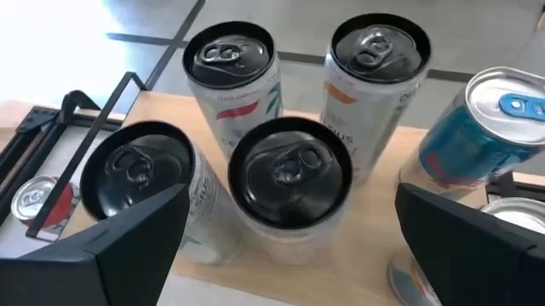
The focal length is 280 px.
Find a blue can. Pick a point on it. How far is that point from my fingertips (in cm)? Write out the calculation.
Where the fingertips would meet: pixel (298, 200), depth ≈ 10.9 cm
Blue can: pixel (482, 139), depth ≈ 15.0 cm
Ahead = object depth − fingertip depth = 15.0 − 10.9 = 4.1 cm
Right of the fingertips ≈ 10.5 cm
Down from the fingertips ≈ -2.6 cm
Total distance = √(ahead² + right² + down²) = √(4.1² + 10.5² + (-2.6)²) = 11.6 cm
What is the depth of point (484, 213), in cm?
7.7
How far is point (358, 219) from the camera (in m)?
0.259
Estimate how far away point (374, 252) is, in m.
0.243
